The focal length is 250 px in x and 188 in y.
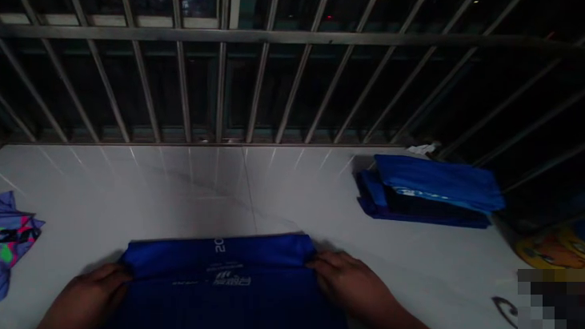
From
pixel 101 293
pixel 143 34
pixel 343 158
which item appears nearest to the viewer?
pixel 101 293

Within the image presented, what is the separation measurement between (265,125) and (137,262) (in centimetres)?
68.3

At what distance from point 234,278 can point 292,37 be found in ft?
2.217

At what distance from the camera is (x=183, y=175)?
3.026 ft

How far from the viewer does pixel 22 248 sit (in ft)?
1.279

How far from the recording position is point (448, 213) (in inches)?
29.89

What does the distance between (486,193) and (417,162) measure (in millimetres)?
156

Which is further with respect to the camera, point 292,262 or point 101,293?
point 292,262

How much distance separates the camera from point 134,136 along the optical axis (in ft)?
2.385

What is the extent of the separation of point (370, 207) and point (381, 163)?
5.94 inches

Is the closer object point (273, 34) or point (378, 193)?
point (273, 34)

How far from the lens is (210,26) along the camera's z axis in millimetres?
509

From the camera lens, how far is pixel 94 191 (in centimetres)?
81.3

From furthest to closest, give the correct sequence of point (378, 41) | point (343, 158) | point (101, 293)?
point (343, 158)
point (378, 41)
point (101, 293)

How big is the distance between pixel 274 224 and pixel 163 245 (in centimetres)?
26.5

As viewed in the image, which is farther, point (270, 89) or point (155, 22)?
point (270, 89)

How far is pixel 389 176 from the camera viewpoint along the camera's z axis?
0.692 metres

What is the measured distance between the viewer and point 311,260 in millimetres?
551

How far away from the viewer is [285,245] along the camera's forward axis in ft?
1.820

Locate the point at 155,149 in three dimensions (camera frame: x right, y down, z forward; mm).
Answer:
(-480, -66, 785)

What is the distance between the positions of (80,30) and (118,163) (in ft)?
1.856

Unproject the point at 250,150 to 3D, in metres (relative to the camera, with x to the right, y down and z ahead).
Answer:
(-0.153, -0.066, 0.888)

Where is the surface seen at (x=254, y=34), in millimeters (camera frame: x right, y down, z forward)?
(-82, -379, 525)
